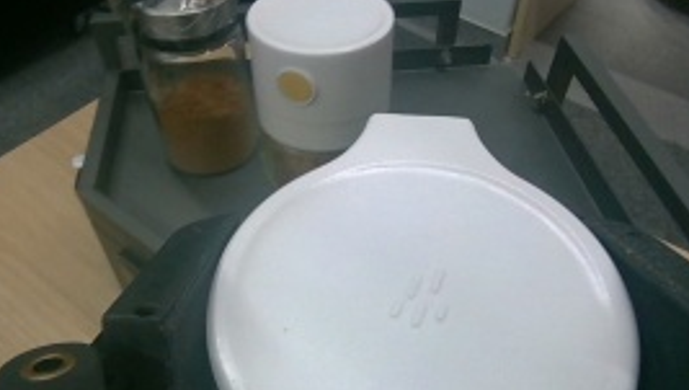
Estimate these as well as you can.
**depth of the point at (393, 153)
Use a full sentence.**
In camera coordinates, the point at (393, 153) has a depth of 3.9 in.

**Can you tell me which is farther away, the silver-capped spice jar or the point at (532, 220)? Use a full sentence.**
In terms of distance to the camera, between the silver-capped spice jar and the point at (532, 220) the larger belongs to the silver-capped spice jar.

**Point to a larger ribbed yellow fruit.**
I can't spot any larger ribbed yellow fruit.

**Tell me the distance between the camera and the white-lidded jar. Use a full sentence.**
The camera sees the white-lidded jar at a depth of 8.9 in.

